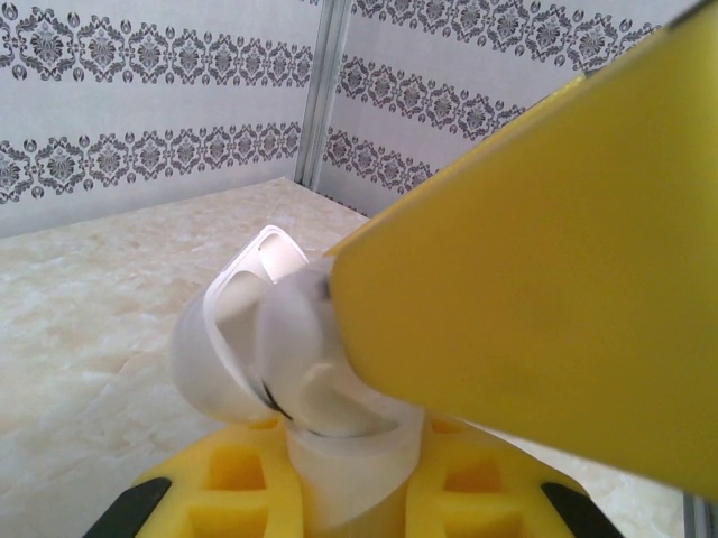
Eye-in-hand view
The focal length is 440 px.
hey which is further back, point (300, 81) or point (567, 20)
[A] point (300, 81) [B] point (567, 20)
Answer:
A
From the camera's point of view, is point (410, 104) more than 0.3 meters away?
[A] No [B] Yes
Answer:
B
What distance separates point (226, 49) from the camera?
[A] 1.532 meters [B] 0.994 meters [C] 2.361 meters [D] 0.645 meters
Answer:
D
